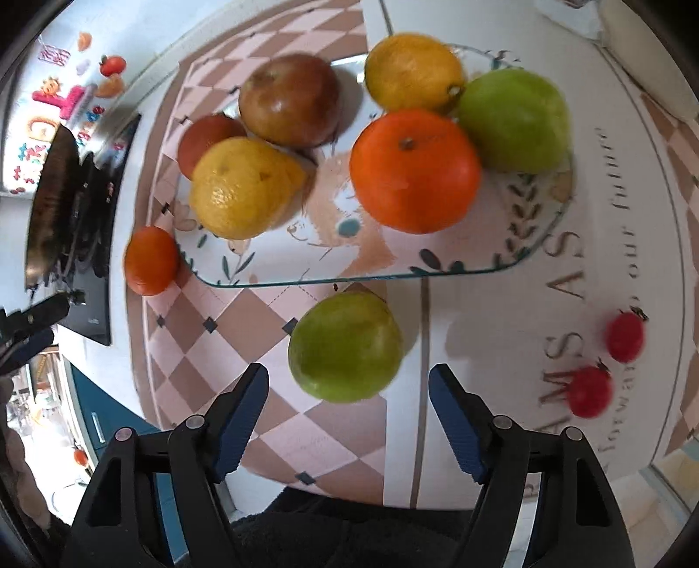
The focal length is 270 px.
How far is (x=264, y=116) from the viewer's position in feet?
0.389

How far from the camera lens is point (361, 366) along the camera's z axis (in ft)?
0.376

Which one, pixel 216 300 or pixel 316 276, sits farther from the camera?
pixel 216 300

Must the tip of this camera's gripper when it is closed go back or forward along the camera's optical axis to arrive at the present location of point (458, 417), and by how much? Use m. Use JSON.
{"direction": "back", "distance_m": 0.055}

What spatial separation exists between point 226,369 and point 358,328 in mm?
140

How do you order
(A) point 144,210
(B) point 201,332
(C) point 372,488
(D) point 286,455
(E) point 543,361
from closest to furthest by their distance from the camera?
(E) point 543,361 → (C) point 372,488 → (D) point 286,455 → (B) point 201,332 → (A) point 144,210

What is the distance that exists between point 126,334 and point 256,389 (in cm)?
31.1

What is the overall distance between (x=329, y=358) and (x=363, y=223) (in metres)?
0.079

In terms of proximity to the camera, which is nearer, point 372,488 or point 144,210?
point 372,488

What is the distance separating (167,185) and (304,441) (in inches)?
11.39

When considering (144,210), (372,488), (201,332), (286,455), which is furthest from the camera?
(144,210)

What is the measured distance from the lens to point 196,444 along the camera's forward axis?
5.8cm

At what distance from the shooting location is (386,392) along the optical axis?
0.513 feet

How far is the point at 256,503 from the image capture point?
1.056m

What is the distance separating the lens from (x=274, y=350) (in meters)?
0.182

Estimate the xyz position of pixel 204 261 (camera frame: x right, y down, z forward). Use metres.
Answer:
(-0.104, -0.026, 0.175)

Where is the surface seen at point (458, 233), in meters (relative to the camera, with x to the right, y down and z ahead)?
(0.058, -0.033, 0.130)

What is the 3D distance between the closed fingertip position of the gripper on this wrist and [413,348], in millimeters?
43

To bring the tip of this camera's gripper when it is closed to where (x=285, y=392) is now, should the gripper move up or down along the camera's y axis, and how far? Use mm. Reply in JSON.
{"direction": "down", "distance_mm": 31}

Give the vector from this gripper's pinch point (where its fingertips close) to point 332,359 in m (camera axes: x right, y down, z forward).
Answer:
(-0.008, -0.009, -0.013)

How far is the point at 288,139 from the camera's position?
133 millimetres

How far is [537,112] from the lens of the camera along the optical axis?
0.071 m

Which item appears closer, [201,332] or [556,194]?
[556,194]

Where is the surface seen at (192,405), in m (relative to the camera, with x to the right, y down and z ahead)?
(-0.152, 0.107, 0.217)

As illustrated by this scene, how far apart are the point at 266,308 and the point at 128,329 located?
0.240 meters

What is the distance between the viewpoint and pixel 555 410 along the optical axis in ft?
0.392

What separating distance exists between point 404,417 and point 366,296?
0.082m
